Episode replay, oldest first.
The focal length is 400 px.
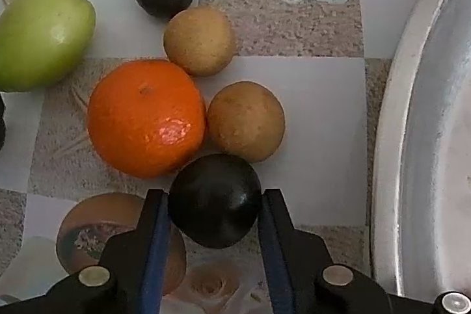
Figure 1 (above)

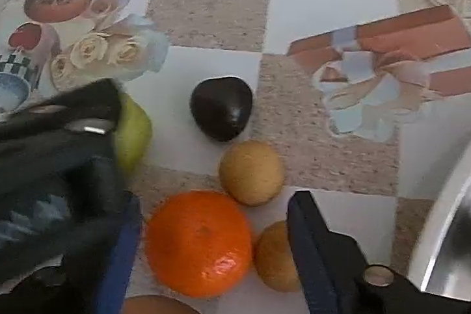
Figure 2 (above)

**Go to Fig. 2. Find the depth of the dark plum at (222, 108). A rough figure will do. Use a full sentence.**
The distance from the camera to the dark plum at (222, 108) comes out to 16 cm.

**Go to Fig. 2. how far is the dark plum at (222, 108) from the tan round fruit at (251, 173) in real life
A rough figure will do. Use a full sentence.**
Measured point to point, the tan round fruit at (251, 173) and the dark plum at (222, 108) are 3 cm apart.

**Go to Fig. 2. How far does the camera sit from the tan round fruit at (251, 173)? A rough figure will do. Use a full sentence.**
From where the picture was taken, the tan round fruit at (251, 173) is about 15 cm away.

